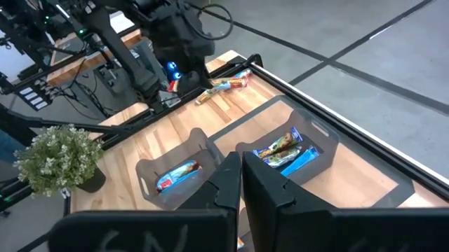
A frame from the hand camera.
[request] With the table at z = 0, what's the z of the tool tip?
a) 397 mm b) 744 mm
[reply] a
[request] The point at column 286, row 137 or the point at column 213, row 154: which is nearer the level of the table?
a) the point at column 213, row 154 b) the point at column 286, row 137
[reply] a
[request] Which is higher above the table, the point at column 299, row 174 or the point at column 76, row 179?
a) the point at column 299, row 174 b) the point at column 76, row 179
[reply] b
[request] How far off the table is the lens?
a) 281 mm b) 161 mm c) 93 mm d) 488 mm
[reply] d
